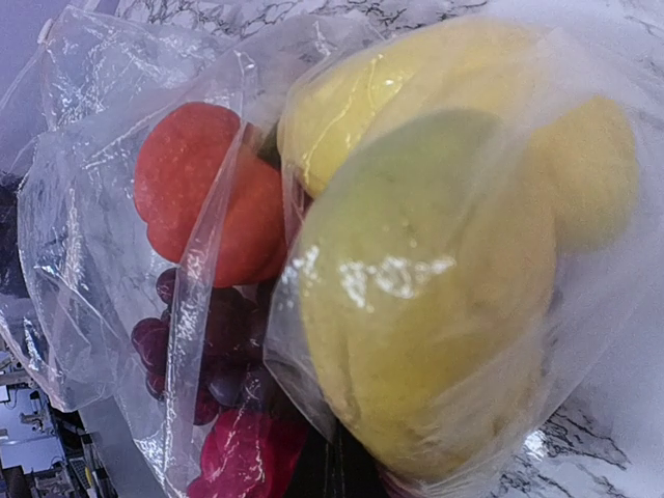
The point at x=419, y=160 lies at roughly 0.068 metres from the camera.
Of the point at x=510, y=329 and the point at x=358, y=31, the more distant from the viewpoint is the point at x=358, y=31.
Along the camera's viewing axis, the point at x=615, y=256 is 0.082 metres out.
